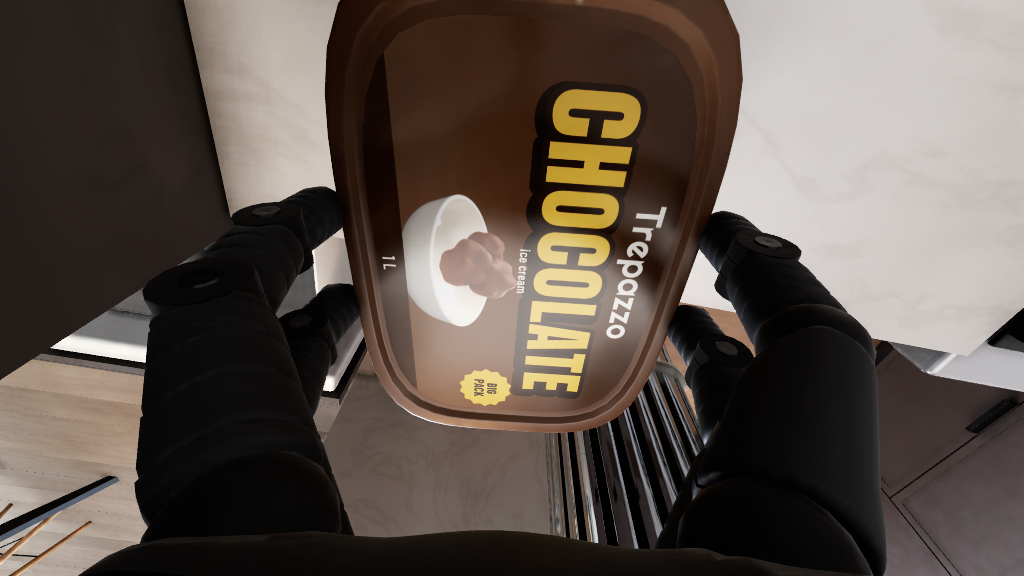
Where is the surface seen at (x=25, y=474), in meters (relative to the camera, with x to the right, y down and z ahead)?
(-2.737, 1.049, 2.147)

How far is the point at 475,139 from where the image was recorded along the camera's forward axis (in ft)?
0.36

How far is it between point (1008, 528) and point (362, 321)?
172.7cm

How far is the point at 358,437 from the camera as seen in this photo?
1394 millimetres

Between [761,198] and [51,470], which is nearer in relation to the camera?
[761,198]

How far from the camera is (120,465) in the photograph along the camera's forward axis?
2071 millimetres

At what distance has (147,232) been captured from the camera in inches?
8.14

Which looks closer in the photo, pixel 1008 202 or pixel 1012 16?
pixel 1012 16

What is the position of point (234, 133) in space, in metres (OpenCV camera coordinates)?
(-0.172, -0.096, 0.237)

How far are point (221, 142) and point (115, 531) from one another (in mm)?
3699

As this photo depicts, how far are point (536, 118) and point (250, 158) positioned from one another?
226mm

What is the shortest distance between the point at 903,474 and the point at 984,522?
20.9cm

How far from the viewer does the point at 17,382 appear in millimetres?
1729

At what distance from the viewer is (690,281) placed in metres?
0.28

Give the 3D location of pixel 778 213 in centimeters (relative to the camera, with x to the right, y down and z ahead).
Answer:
(17.8, -5.0, 25.5)

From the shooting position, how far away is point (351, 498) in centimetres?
121.9

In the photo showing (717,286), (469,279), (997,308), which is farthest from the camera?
(997,308)

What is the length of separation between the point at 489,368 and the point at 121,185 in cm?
20.3

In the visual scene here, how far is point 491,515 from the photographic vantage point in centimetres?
126.1

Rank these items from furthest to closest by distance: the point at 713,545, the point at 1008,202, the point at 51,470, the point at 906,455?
1. the point at 51,470
2. the point at 906,455
3. the point at 1008,202
4. the point at 713,545

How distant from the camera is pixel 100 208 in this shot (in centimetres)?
18.0

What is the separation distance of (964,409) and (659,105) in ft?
5.62
